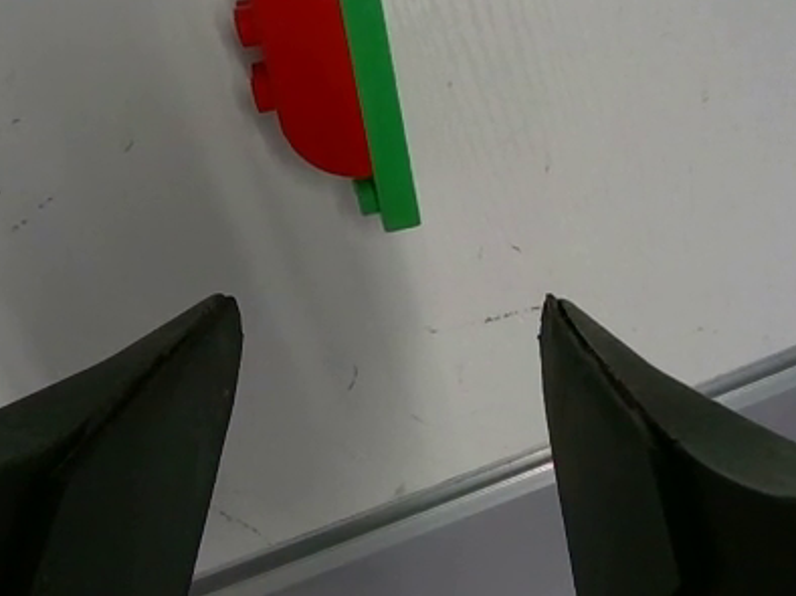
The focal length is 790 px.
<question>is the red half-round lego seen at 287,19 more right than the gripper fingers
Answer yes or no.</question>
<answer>No.</answer>
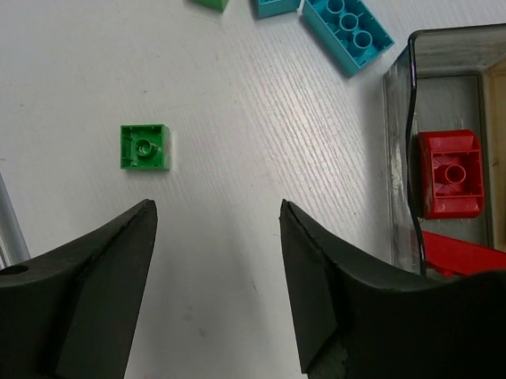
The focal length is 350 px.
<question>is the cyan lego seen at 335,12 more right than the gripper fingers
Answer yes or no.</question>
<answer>Yes.</answer>
